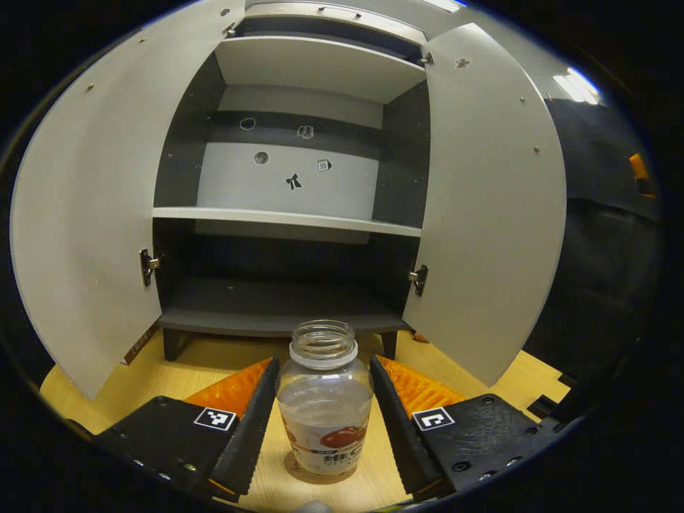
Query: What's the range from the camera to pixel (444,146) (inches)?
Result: approx. 13 inches
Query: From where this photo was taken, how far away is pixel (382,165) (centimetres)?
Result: approx. 56 centimetres
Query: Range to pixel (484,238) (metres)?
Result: approx. 0.26 metres
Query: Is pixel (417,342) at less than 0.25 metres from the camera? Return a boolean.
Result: false
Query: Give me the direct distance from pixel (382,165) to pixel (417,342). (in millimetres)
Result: approx. 538 millimetres
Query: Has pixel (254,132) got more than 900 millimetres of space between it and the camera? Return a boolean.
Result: false
